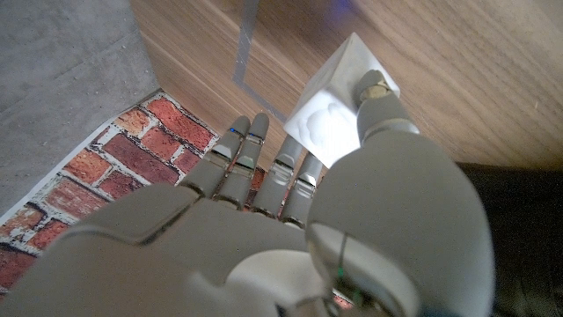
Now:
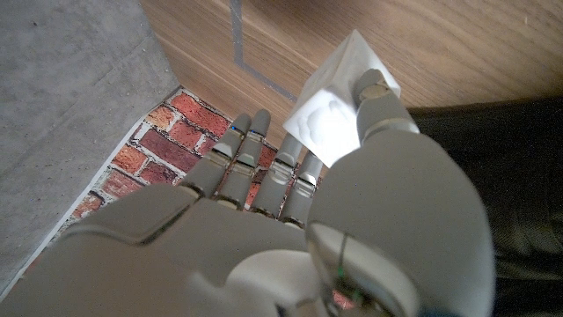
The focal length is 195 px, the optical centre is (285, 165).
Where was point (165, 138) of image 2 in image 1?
[136, 145]
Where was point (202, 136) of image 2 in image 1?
[181, 146]
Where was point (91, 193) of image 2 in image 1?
[28, 205]
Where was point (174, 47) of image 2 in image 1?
[162, 49]
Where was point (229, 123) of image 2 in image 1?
[212, 135]
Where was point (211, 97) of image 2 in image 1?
[196, 107]
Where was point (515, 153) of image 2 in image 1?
[508, 216]
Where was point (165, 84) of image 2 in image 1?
[143, 85]
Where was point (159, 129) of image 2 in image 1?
[130, 134]
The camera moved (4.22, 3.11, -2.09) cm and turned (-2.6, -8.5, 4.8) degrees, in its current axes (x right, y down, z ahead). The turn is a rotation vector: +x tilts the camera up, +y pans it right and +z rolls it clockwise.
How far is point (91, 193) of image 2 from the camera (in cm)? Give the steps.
Match in image 1: (28, 205)
Lens distortion: small
Corrected for the turn = (28, 205) rotated by (2.6, 8.5, -4.8) degrees = (99, 207)
Parallax in y = 207 - 193 = 14 px
Pixels from centre = 207 - 165 = 42 px
Depth = (focal length * move down - pixels from centre * move ahead) / parallax = (195 * 3.11 - 42 * (-2.09)) / 14 = (606.45 - (-87.78)) / 14 = 694.23 / 14 = 49.6 cm
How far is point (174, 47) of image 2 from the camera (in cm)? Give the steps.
Match in image 1: (162, 49)
Lens distortion: small, but non-square pixels can throw off triangulation
Estimated depth ~ 43.9 cm
